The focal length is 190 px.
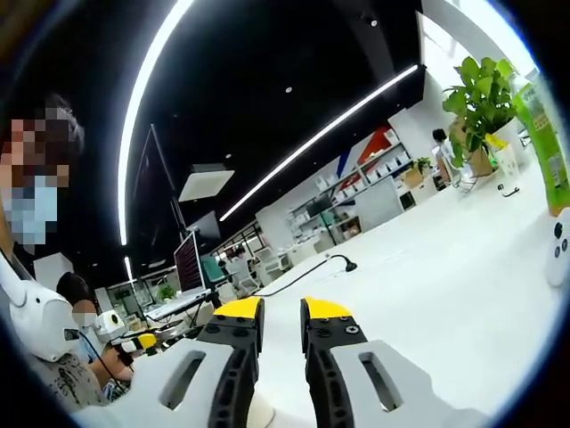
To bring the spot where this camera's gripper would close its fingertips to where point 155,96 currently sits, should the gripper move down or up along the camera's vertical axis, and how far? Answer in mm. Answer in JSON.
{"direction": "up", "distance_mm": 1426}

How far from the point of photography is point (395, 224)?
748mm

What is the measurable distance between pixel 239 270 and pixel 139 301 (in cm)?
376.2

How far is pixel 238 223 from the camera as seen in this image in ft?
18.88

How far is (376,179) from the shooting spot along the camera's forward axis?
4.41 metres

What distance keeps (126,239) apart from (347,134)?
6312 millimetres

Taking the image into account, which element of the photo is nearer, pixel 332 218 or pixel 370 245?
pixel 370 245

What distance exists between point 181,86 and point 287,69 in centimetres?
143.8

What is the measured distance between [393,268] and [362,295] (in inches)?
3.90

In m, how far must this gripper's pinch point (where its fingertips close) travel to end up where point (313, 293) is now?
0.40

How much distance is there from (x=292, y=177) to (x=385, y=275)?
5.21m

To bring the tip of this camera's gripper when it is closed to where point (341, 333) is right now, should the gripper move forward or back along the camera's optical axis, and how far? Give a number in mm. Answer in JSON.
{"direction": "back", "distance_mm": 63}

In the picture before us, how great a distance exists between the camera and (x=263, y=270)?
153.43 inches

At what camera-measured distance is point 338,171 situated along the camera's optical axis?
202.97 inches

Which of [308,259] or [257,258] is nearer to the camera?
[308,259]

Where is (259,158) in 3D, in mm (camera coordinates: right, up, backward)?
(-510, 1185, -3883)

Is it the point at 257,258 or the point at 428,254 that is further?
the point at 257,258

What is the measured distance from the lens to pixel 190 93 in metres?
1.75

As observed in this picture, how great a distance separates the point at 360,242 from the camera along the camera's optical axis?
2.730 ft

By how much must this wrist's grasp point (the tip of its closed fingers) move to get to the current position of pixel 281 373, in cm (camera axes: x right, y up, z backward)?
(-1.3, -16.0, -5.8)

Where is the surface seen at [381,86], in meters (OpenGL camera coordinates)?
(1.846, 2.382, -2.574)

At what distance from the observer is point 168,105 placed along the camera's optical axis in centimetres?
173.0

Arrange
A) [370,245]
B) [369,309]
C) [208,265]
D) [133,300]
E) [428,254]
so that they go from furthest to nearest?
[133,300], [208,265], [370,245], [428,254], [369,309]

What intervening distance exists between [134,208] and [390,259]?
4073 millimetres

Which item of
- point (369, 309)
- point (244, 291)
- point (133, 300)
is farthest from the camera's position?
point (133, 300)

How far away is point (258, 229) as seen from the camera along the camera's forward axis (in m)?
5.38

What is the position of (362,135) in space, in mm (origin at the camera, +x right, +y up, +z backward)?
(2245, 2218, -4638)
